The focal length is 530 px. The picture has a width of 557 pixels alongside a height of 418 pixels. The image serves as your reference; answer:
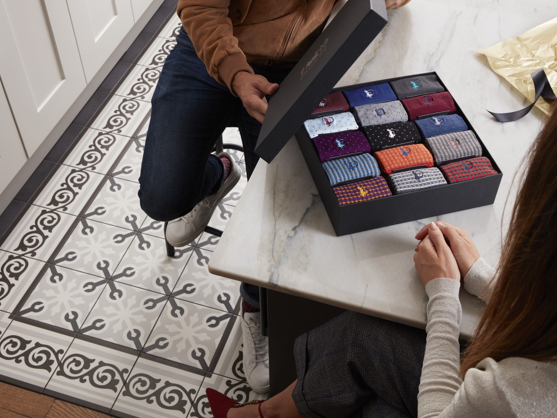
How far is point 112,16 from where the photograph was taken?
2.20 m

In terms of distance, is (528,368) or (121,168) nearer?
(528,368)

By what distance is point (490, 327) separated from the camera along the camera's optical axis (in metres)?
0.69

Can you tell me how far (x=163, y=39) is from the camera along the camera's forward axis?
98.5 inches

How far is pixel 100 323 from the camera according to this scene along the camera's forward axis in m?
1.62

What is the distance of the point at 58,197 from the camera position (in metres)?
1.93

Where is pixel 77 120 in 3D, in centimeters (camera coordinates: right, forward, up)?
(-83, 218, 36)

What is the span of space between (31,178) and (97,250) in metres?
0.44

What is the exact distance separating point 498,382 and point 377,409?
1.03ft

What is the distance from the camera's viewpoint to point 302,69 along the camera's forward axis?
0.98 metres

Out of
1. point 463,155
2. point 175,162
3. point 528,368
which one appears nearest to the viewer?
point 528,368

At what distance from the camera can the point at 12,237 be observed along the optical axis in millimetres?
1809

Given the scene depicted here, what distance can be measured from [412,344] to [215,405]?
0.66 meters

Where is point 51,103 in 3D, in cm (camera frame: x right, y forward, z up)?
(-83, 193, 38)

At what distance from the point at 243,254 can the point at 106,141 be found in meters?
1.41

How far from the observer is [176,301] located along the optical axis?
169cm

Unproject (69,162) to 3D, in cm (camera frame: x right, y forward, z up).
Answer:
(-80, 203, 18)

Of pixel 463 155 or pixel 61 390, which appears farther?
pixel 61 390

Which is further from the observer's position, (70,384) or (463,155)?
(70,384)

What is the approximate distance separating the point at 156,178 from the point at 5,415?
77 centimetres

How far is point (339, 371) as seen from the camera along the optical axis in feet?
3.00

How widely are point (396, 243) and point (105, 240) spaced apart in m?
1.22

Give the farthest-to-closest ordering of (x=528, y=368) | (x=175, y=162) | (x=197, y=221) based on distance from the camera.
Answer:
(x=197, y=221)
(x=175, y=162)
(x=528, y=368)
